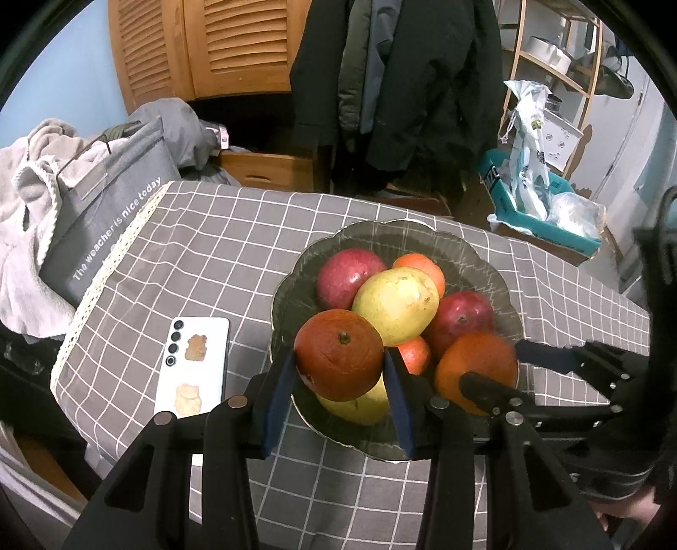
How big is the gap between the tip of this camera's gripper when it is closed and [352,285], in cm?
10.4

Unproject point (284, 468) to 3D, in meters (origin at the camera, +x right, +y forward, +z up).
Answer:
(-0.045, 0.181, -0.158)

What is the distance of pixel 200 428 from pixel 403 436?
63 mm

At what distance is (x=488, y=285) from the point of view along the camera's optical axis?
25.6 centimetres

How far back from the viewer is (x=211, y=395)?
20.9 cm

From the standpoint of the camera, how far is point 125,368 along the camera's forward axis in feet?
0.699

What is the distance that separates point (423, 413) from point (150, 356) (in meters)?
0.289

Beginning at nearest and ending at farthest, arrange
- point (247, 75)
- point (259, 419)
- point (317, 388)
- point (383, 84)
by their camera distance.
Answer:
point (259, 419) → point (317, 388) → point (383, 84) → point (247, 75)

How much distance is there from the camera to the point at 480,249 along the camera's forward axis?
313mm

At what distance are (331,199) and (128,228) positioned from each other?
0.322m

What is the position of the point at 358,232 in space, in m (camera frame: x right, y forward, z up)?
(0.024, 0.288, 0.059)

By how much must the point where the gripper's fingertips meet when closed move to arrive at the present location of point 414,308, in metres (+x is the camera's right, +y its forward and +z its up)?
(0.056, 0.048, 0.019)

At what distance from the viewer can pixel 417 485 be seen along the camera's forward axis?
17.4 centimetres

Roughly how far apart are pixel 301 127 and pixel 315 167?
0.202m

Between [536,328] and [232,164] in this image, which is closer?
[536,328]

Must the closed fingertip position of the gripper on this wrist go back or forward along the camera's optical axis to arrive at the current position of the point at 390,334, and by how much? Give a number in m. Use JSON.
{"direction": "forward", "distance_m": 0.053}

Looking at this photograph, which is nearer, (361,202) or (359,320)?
(359,320)

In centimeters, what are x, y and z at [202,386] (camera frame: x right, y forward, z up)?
(-12.9, 21.2, -9.7)

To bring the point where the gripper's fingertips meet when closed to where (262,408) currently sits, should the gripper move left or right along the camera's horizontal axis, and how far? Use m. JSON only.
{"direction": "left", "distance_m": 0.022}

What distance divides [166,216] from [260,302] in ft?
0.723

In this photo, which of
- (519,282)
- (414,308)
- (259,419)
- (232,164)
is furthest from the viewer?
(232,164)

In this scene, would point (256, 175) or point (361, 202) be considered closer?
point (361, 202)

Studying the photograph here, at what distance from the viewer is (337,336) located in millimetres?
109

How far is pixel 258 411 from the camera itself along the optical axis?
0.069 metres

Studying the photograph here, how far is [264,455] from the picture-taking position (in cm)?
6.0

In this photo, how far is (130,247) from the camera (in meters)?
0.292
